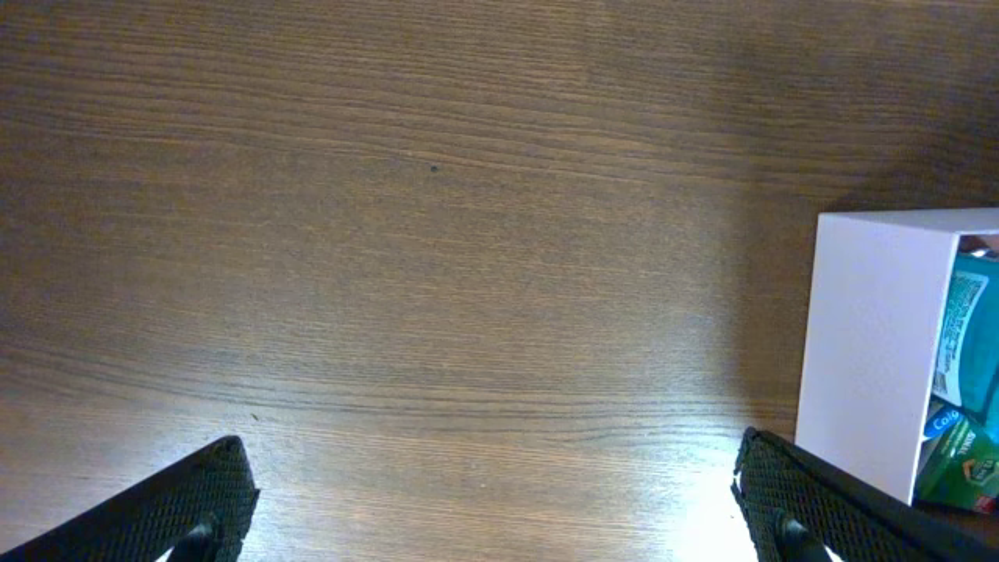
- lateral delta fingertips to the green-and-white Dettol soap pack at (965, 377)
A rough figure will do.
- right by 20 cm
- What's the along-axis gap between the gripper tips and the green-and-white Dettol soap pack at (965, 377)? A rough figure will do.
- 10 cm
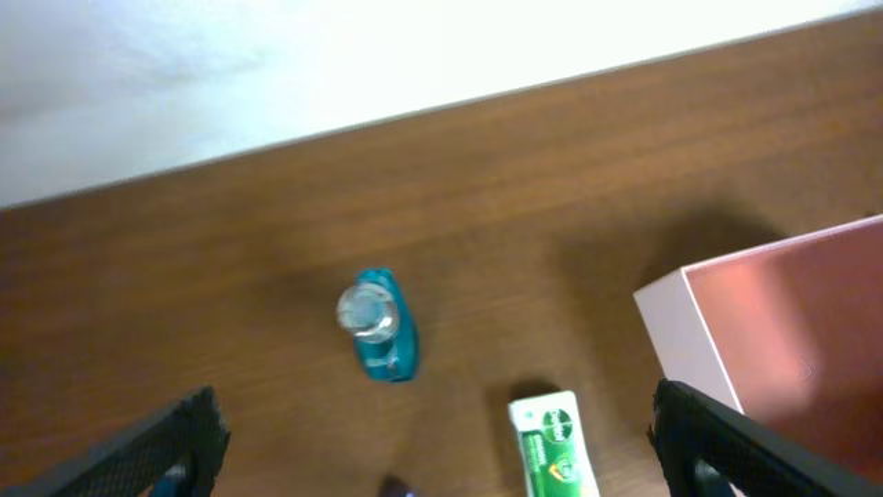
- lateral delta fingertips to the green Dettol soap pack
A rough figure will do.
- right by 9 cm
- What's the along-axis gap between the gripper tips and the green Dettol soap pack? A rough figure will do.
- 21 cm
